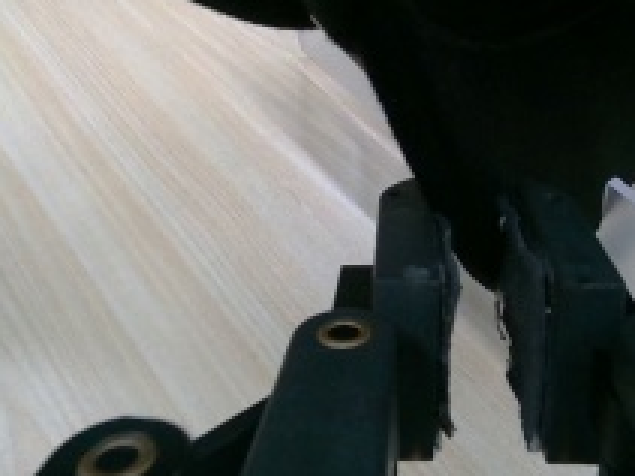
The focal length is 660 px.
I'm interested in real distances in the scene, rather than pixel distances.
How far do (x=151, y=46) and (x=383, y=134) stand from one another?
0.389ft

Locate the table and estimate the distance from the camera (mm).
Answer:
(4,206), 264 mm

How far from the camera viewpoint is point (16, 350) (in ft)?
0.76

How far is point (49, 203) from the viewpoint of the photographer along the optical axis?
262mm

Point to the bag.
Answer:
(531, 13)

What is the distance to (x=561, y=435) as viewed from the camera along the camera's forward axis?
0.255 ft

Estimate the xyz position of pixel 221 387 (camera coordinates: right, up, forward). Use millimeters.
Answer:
(-29, -46, 213)

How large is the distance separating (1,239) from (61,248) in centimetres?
2.4

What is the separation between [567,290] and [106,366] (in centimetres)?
18.1

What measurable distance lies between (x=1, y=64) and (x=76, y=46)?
0.03 meters

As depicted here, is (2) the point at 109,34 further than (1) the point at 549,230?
Yes

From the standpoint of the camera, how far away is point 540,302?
7.7 cm

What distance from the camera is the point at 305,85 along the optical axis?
0.901ft

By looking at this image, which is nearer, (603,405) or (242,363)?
(603,405)

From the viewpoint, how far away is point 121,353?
0.23 metres

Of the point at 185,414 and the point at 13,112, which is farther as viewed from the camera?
the point at 13,112

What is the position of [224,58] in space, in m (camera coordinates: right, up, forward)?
(-0.040, 0.079, 0.290)

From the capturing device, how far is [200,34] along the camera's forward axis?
30.0cm

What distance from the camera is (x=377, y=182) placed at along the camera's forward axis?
24.4cm
